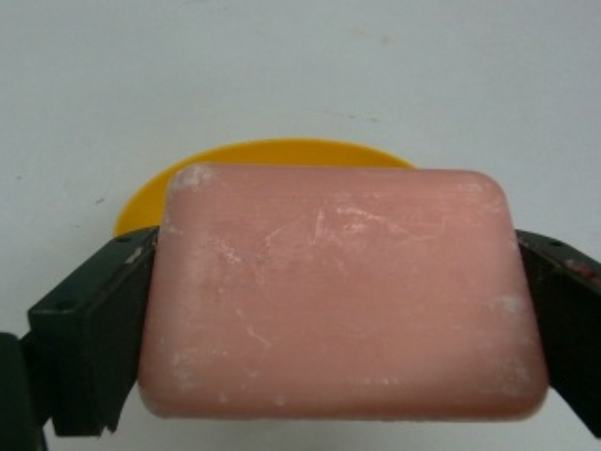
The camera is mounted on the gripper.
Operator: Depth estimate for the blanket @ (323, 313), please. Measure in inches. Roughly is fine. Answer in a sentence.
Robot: I don't see the blanket anywhere in the frame.
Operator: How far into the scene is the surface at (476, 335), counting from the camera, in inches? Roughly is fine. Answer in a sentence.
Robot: The camera is 3 in from the surface at (476, 335).
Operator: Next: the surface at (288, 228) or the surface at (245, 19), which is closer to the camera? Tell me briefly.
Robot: The surface at (288, 228), by the look of it.
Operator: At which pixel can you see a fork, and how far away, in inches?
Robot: I don't see a fork.
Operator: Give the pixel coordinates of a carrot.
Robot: I'd need a view that shows the carrot, and this one doesn't.
